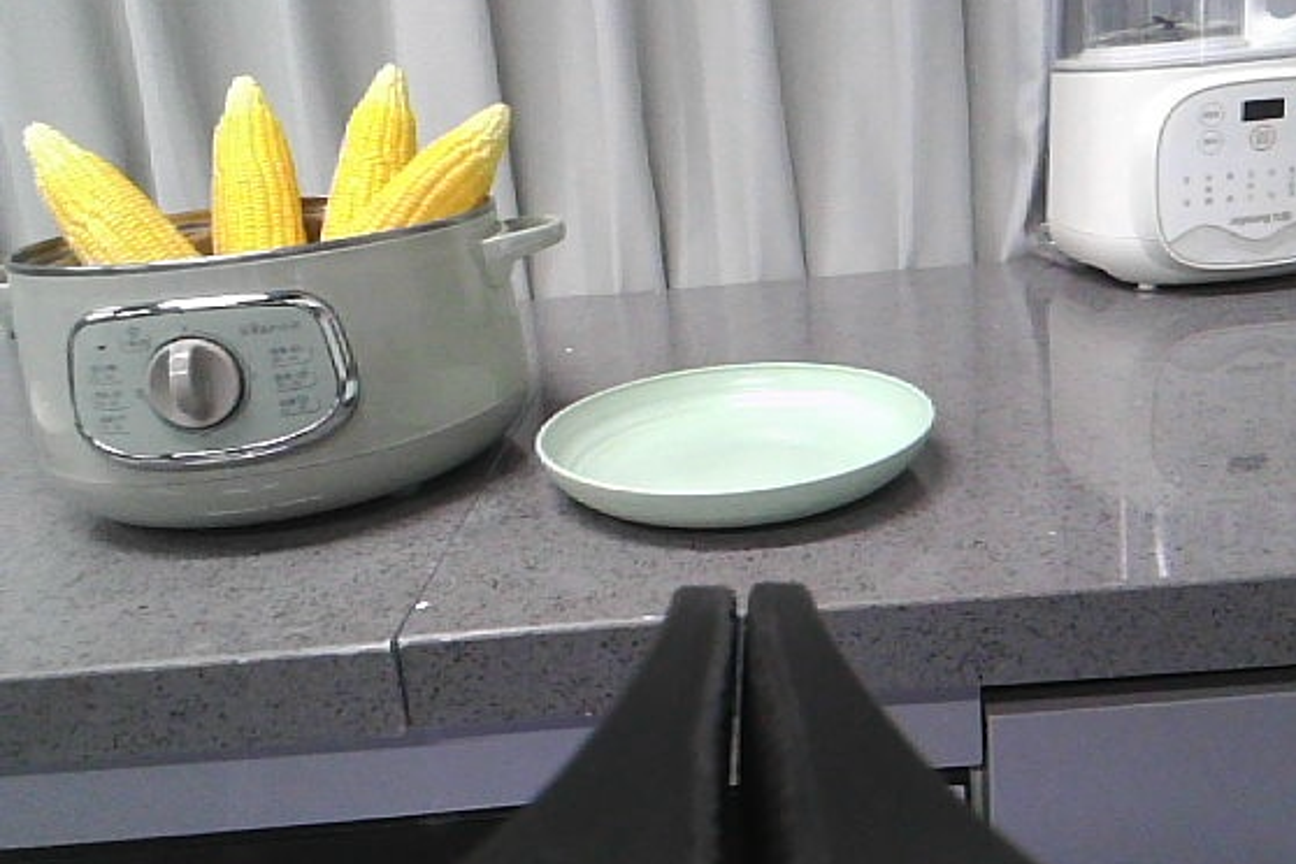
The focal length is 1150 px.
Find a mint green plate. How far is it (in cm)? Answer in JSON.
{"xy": [739, 437], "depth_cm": 61.1}
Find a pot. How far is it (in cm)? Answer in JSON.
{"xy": [256, 384], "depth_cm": 50.4}
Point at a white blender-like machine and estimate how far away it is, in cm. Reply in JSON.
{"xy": [1201, 117], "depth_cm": 80.9}
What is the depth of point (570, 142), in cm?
102.6
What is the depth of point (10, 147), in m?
1.023
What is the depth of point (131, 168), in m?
1.040
